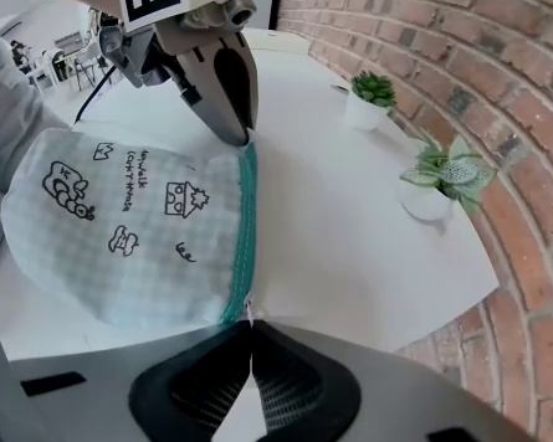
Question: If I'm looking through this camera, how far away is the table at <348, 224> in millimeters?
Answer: 162mm.

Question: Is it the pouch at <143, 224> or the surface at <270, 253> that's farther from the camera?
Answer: The surface at <270, 253>.

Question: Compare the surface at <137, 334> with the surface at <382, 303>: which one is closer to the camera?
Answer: The surface at <137, 334>.

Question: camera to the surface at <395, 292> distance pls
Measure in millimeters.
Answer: 133mm.

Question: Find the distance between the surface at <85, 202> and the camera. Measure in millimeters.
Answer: 85mm.

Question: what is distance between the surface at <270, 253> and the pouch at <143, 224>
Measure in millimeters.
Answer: 87mm.

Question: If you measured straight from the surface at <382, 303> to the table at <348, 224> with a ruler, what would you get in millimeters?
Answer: 70mm.

